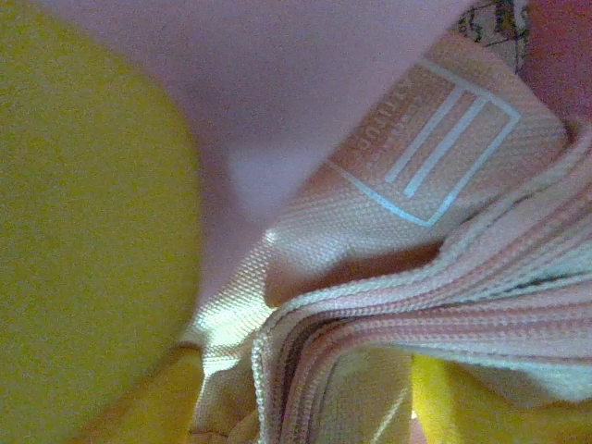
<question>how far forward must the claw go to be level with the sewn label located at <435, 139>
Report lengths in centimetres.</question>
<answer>1.5</answer>
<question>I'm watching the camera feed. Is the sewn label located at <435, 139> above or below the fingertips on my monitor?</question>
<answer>above</answer>
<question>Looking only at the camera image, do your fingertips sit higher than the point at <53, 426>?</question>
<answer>yes</answer>
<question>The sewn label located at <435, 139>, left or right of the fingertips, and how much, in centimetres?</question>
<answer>right 3.0</answer>
